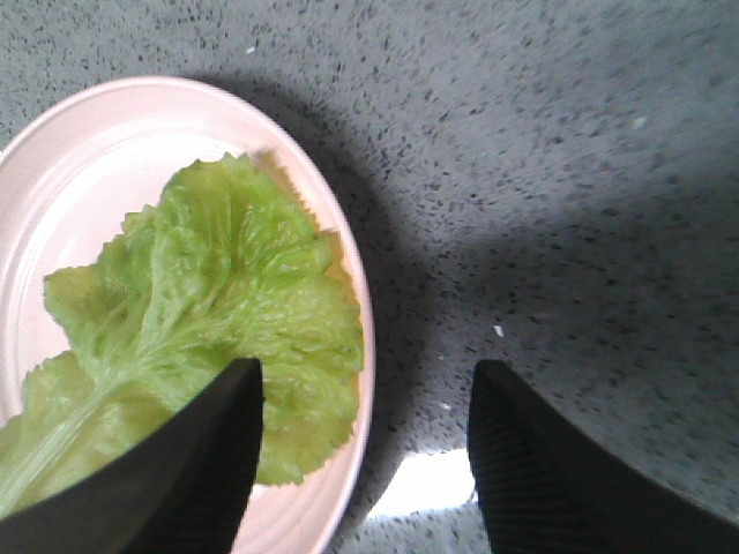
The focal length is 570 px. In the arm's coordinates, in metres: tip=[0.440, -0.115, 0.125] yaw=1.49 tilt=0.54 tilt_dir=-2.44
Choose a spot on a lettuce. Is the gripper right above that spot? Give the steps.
Lettuce: at (211, 277)
Going straight down, the gripper lands at: (437, 359)
Gap right in the image ≈ -0.073 m
Gap up in the image ≈ 0.022 m
Image right, in the arm's axes = (cos(yaw), sin(yaw)) = (cos(1.49), sin(1.49)) = (0.081, 0.997)
Image up, in the arm's axes = (-sin(yaw), cos(yaw)) = (-0.997, 0.081)
Move = gap right × image right + gap up × image up = -0.073 × (0.081, 0.997) + 0.022 × (-0.997, 0.081) = (-0.028, -0.071) m
Target = tip + move = (0.440, -0.115) + (-0.028, -0.071) = (0.412, -0.186) m
Distance to move = √((-0.028)² + (-0.071)²) = 0.076 m
Lined up (within 0.02 m)? 0.076 ≥ 0.02, so no
